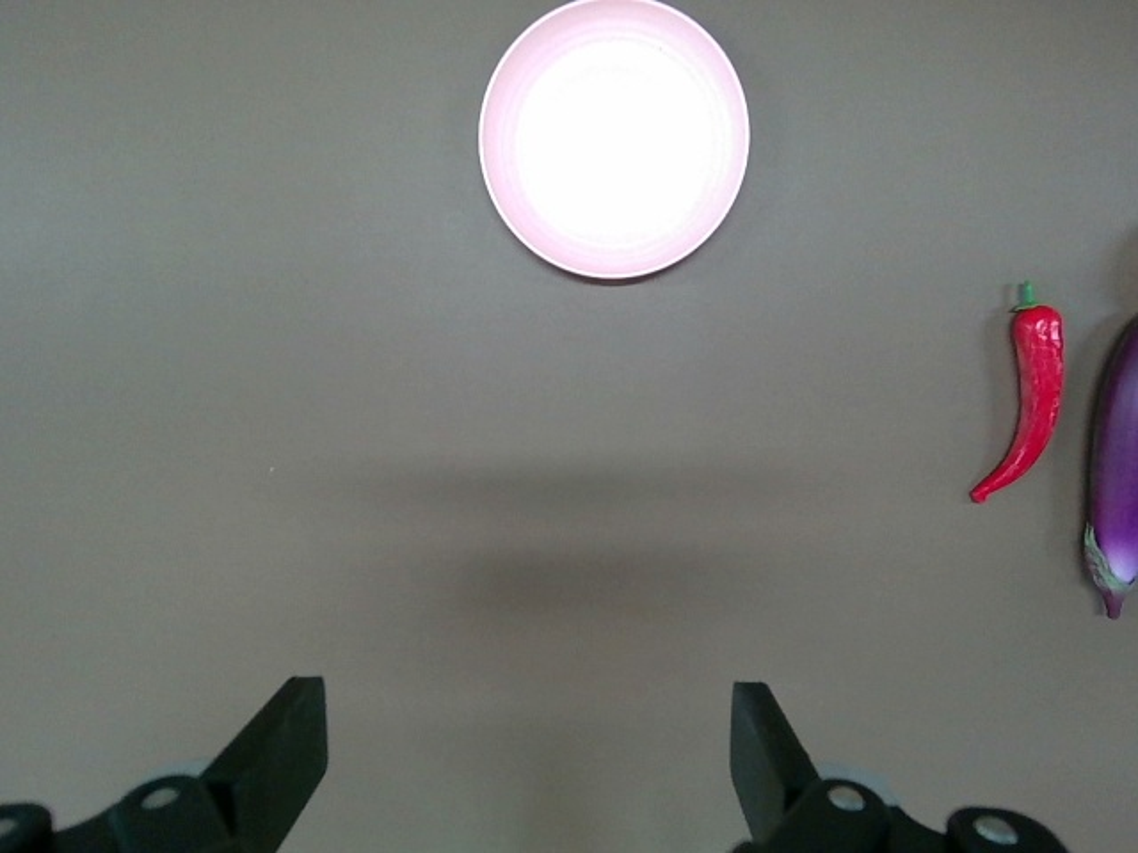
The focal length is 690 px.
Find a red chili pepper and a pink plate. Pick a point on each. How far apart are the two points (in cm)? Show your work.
Red chili pepper: at (1025, 404), depth ≈ 54.2 cm
Pink plate: at (614, 139), depth ≈ 51.8 cm
Offset in the image plane ≈ 38.3 cm
Depth offset = 54.2 - 51.8 = 2.4 cm
Distance = √(offset in the image plane² + depth offset²) = √(38.3² + 2.4²) = 38.4 cm
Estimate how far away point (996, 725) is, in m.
0.59
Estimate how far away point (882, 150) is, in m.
0.52
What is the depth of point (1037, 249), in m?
0.53
